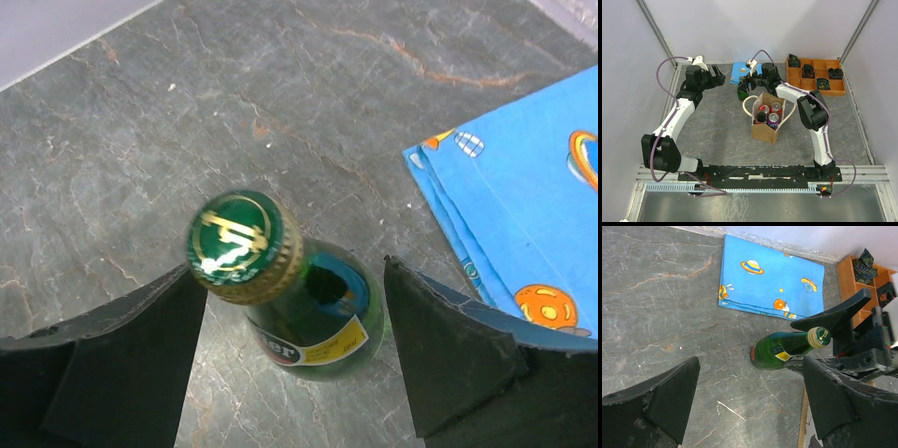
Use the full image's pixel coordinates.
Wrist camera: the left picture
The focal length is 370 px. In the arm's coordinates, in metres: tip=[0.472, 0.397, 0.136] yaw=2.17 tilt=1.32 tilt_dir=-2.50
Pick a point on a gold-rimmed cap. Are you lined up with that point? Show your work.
Gold-rimmed cap: at (244, 244)
Spot straight below the gripper: (294, 266)
Offset right in the image ≈ 0.002 m
Offset up in the image ≈ -0.016 m (measured parallel to the ground, though from here the point appears above the landing spot)
Image right, in the arm's axes = (cos(yaw), sin(yaw)) = (cos(2.17), sin(2.17)) = (-0.564, 0.826)
Image up, in the arm's axes = (-sin(yaw), cos(yaw)) = (-0.826, -0.564)
Move = offset right * image right + offset up * image up = 0.002 * (-0.564, 0.826) + (-0.016) * (-0.826, -0.564) = (0.012, 0.011) m
Target = tip + move = (0.472, 0.397) + (0.012, 0.011) = (0.484, 0.408) m
Distance to move = sqrt(0.012^2 + 0.011^2) = 0.016 m
Lined up (within 0.02 m)? 0.016 < 0.02, so yes
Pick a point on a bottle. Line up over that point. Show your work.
Bottle: at (313, 313)
Spot straight below the gripper: (294, 266)
Offset right in the image ≈ 0.009 m
Offset up in the image ≈ -0.022 m
Image right, in the arm's axes = (cos(yaw), sin(yaw)) = (cos(2.17), sin(2.17)) = (-0.564, 0.826)
Image up, in the arm's axes = (-sin(yaw), cos(yaw)) = (-0.826, -0.564)
Move = offset right * image right + offset up * image up = 0.009 * (-0.564, 0.826) + (-0.022) * (-0.826, -0.564) = (0.013, 0.020) m
Target = tip + move = (0.472, 0.397) + (0.013, 0.020) = (0.485, 0.417) m
Distance to move = sqrt(0.013^2 + 0.020^2) = 0.024 m
Already lined up (within 0.02 m)? 0.024 >= 0.02, so no
